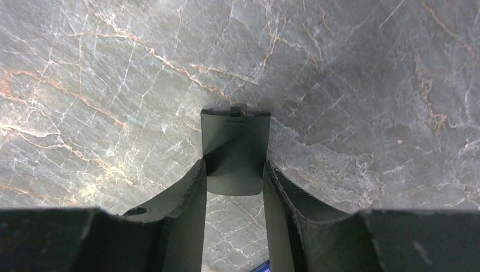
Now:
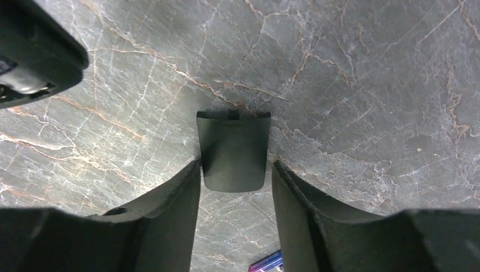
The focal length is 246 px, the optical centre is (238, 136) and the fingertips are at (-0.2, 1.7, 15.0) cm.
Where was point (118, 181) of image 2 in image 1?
[99, 173]
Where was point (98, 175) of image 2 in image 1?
[81, 166]
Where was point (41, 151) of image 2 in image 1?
[28, 138]
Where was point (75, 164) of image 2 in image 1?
[59, 153]
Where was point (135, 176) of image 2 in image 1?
[117, 168]
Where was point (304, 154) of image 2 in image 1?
[283, 146]
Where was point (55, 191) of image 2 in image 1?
[38, 184]
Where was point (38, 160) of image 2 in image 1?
[24, 148]
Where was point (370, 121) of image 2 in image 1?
[345, 109]
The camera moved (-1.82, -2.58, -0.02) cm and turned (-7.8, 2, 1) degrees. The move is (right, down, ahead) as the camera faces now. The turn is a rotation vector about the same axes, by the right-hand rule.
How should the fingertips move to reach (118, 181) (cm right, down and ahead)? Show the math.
In image 1: (99, 173)
Lens distortion: small
Corrected for the turn = (99, 173) rotated by (7.8, -2, -1) degrees = (90, 142)
Parallax in y = 142 - 181 = -39 px
Pixels from centre = 142 - 136 = 6 px
Depth = (focal length * move down - pixels from centre * move ahead) / parallax = (246 * (-2.58) - 6 * (-0.02)) / (-39) = (-634.68 - (-0.12)) / (-39) = -634.56 / (-39) = 16.3 cm
Right of the camera = (x - centre x) * depth / focal length = (118 - 238) * 16.3 / 246 = -8.0 cm
Down from the camera = (y - centre y) * depth / focal length = (181 - 136) * 16.3 / 246 = 3.0 cm
From the fingertips = (right, down, depth) - fingertips = (-8.0, 3.0, 16.3) - (-0.2, 1.7, 15.0) = (-7.8, 1.3, 1.3) cm
Is that point where the fingertips would close? no
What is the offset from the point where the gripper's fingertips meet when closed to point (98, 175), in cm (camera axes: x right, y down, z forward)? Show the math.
In image 1: (81, 166)
Lens distortion: small
Corrected for the turn = (81, 166) rotated by (7.8, -2, -1) degrees = (70, 136)
Parallax in y = 136 - 175 = -39 px
Pixels from centre = 136 - 136 = 0 px
Depth = (focal length * move down - pixels from centre * move ahead) / parallax = (246 * (-2.58) - 0 * (-0.02)) / (-39) = (-634.68 - 0) / (-39) = -634.68 / (-39) = 16.3 cm
Right of the camera = (x - centre x) * depth / focal length = (98 - 238) * 16.3 / 246 = -9.3 cm
Down from the camera = (y - centre y) * depth / focal length = (175 - 136) * 16.3 / 246 = 2.6 cm
From the fingertips = (right, down, depth) - fingertips = (-9.3, 2.6, 16.3) - (-0.2, 1.7, 15.0) = (-9.1, 0.9, 1.3) cm
Is that point where the fingertips would close? no
